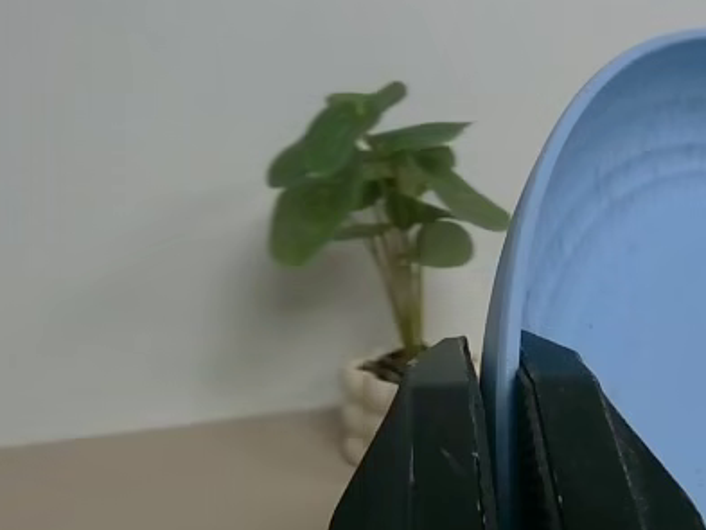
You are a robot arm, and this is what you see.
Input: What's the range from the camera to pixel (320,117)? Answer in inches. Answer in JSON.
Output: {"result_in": 17.5}
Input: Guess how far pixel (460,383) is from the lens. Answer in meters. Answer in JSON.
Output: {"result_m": 0.077}
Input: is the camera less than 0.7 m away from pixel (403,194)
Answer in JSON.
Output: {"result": true}
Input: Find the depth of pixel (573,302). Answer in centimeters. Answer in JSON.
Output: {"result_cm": 12.6}
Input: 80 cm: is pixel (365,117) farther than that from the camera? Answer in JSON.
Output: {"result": false}
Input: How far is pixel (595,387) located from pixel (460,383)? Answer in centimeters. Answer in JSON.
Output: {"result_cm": 1.5}
